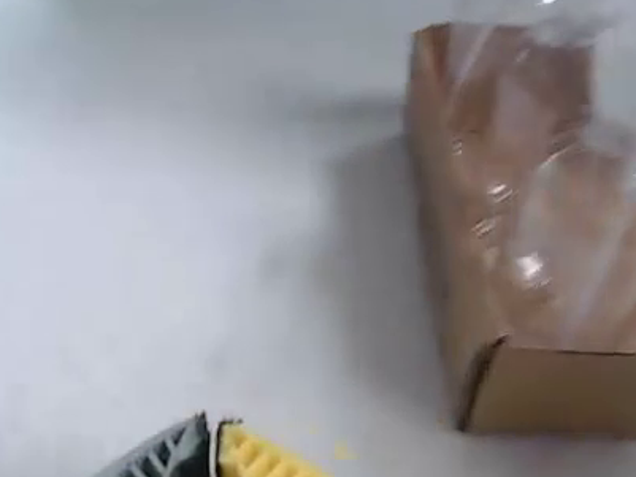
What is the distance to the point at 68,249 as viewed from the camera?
0.957ft

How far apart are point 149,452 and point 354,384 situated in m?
0.142

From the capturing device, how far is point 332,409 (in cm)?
24.1

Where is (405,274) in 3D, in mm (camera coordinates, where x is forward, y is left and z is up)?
(280, -34, -14)

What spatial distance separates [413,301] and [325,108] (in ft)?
0.402

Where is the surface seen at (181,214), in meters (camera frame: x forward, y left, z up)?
(0.306, 0.059, 0.010)

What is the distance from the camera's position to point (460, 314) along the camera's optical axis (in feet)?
0.785

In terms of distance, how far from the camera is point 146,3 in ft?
1.386

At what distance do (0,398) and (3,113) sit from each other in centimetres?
17.1

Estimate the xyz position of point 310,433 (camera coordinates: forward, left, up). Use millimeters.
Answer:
(235, 3, -65)

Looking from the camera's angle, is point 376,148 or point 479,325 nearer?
point 479,325

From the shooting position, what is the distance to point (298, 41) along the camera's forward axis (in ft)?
1.281

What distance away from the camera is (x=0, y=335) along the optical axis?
0.859 feet

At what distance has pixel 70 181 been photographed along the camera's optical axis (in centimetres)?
32.1

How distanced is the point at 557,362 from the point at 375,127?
6.32 inches

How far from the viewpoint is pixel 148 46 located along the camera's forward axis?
394 mm

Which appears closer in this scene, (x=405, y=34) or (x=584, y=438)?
(x=584, y=438)

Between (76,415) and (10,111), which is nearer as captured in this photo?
(76,415)

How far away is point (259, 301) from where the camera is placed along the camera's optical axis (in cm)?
27.2

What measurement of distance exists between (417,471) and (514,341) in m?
0.054

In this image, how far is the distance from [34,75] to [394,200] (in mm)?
208
